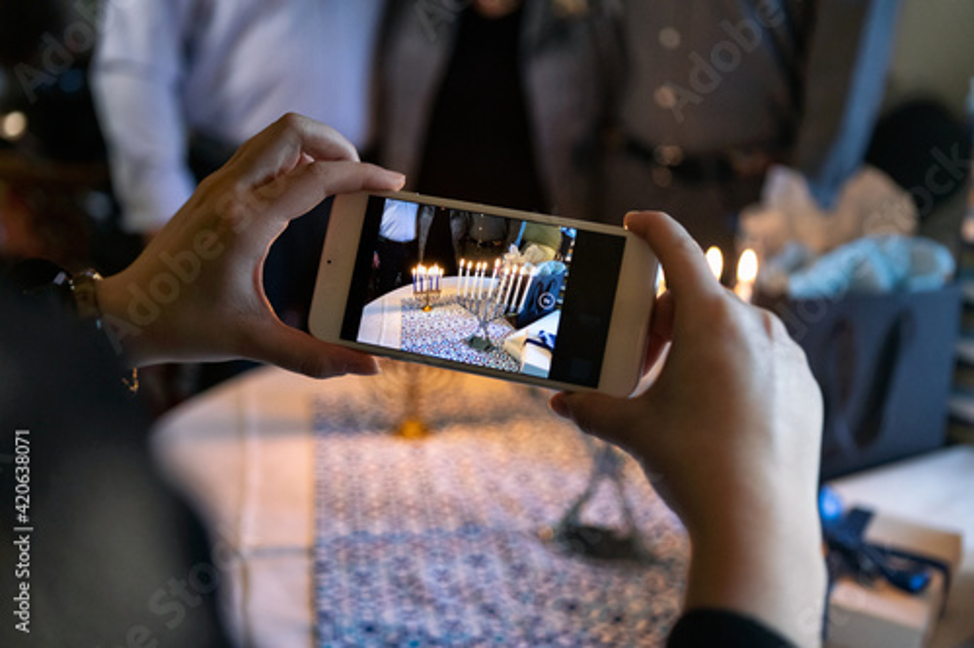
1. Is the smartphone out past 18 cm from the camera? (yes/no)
yes
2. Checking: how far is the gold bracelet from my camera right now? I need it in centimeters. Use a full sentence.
The scene depth at the gold bracelet is 41.6 cm.
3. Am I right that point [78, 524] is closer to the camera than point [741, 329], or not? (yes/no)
no
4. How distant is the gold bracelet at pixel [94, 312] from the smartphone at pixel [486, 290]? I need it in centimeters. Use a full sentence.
The real-world distance between the smartphone at pixel [486, 290] and the gold bracelet at pixel [94, 312] is approximately 16.7 cm.
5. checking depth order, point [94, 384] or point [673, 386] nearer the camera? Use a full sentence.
Looking at point [94, 384] and point [673, 386], what sits nearer the lens is point [673, 386].
